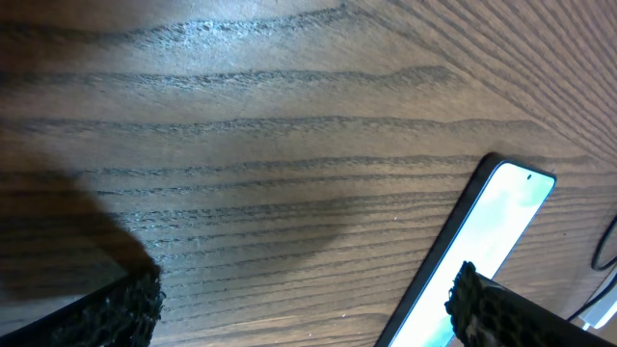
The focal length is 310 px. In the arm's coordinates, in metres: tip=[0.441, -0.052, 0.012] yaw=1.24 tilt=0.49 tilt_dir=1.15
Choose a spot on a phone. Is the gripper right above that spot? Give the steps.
Phone: pixel (508, 188)
Spot straight below the gripper: (276, 240)
Error right in the picture ≈ 0.128 m
Error up in the picture ≈ -0.009 m (measured in the arm's xy plane; from this camera angle, the point appears above the landing spot)
Picture right, in the arm's axes = (cos(yaw), sin(yaw)) = (cos(1.24), sin(1.24)) = (0.325, 0.946)
Picture up, in the arm's axes = (-sin(yaw), cos(yaw)) = (-0.946, 0.325)
Move = error right × picture right + error up × picture up = 0.128 × (0.325, 0.946) + (-0.009) × (-0.946, 0.325) = (0.050, 0.118) m
Goal = tip + move = (0.441, -0.052) + (0.050, 0.118) = (0.491, 0.066) m
Distance to move = √(0.050² + 0.118²) = 0.128 m
Lined up (within 0.02 m)? 0.128 ≥ 0.02, so no
